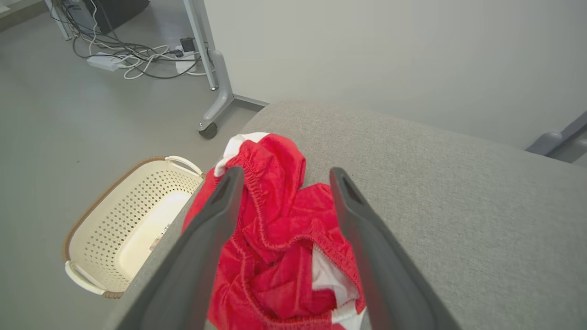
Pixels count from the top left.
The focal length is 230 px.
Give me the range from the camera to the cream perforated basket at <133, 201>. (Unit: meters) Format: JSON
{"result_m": 0.597}
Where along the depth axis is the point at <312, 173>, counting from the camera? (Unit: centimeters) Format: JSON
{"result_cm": 30.2}
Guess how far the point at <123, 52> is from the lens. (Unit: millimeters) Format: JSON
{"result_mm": 1325}
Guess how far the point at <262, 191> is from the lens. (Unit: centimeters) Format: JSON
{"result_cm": 22.5}
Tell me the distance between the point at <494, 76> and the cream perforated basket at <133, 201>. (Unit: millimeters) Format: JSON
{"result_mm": 939}
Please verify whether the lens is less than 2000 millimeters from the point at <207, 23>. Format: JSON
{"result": true}
